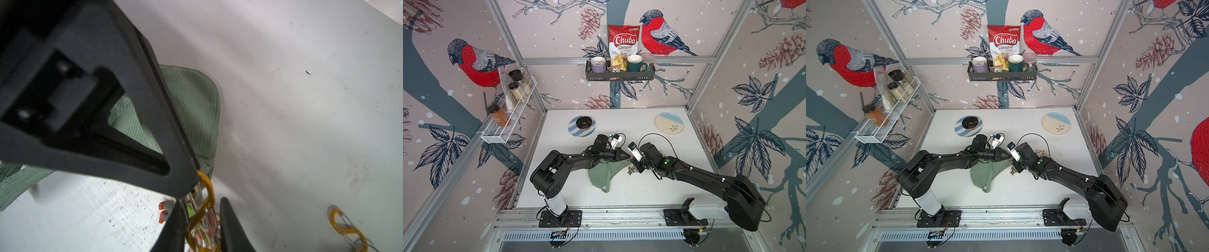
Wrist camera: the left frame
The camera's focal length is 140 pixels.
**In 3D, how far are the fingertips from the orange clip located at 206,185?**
23 millimetres.

